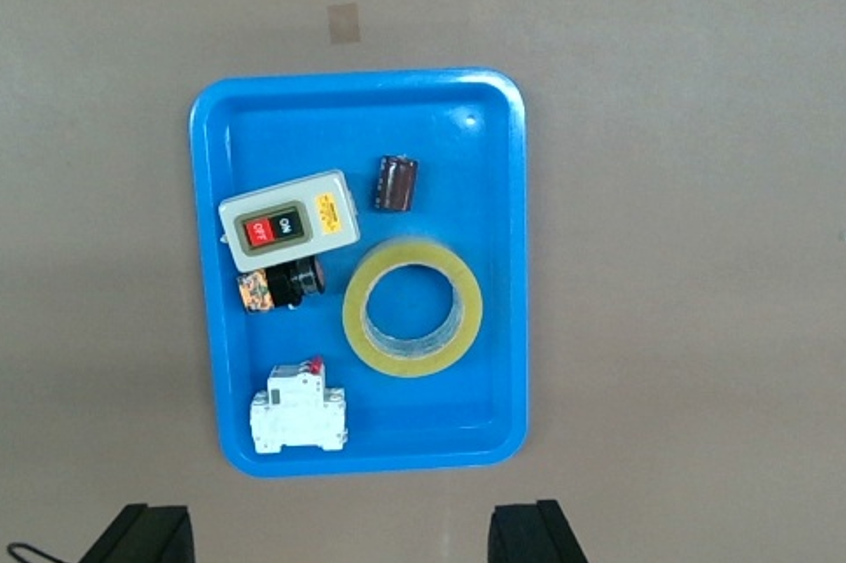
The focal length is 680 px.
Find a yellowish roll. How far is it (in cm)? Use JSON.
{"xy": [397, 355], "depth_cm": 55.1}
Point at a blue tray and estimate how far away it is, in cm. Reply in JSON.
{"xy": [261, 132], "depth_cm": 55.5}
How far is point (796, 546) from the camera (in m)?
0.643
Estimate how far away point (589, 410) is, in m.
0.611
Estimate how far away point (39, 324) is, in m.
0.582
